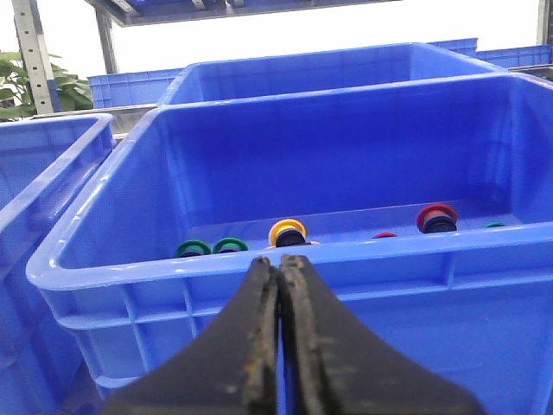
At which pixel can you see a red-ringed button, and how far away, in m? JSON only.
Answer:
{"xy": [437, 215], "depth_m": 0.378}

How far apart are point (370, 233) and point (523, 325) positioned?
26.6cm

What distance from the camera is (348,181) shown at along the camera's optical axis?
1.737ft

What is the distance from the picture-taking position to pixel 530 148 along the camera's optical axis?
1.523ft

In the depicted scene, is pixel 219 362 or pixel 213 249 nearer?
pixel 219 362

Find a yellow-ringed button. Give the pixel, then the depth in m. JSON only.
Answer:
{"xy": [288, 232], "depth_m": 0.417}

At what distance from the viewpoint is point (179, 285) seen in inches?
8.21

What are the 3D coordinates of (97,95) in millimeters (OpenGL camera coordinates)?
(-619, 319, -1466)

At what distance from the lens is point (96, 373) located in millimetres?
242

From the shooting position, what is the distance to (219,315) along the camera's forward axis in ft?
0.29

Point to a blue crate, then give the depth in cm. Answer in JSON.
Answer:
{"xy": [346, 284], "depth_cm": 21.8}

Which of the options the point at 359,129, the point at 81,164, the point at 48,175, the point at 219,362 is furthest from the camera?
the point at 359,129

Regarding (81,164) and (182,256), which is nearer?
(81,164)

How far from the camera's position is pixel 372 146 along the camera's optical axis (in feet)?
1.68

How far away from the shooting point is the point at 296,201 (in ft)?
1.76

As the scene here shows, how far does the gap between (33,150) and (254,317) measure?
0.50 metres

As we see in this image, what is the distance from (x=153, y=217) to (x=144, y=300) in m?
0.20

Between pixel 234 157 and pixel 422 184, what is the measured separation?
0.24 m

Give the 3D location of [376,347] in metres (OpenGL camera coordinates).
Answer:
(0.017, -0.027, -0.072)

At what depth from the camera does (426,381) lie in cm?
6.2
